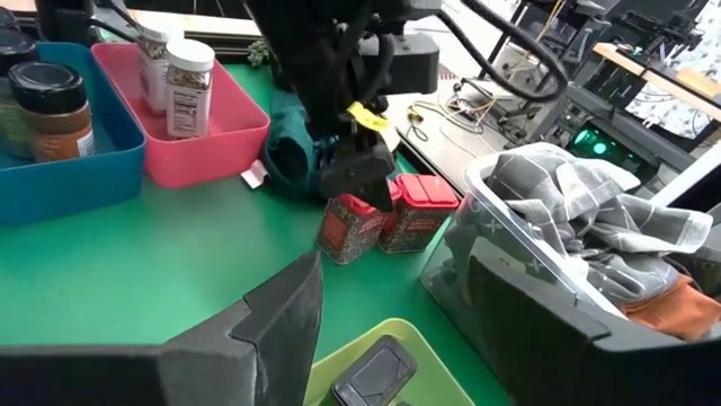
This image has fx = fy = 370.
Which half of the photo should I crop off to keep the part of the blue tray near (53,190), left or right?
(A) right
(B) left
A
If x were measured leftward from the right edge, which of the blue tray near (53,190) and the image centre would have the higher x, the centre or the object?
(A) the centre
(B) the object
B
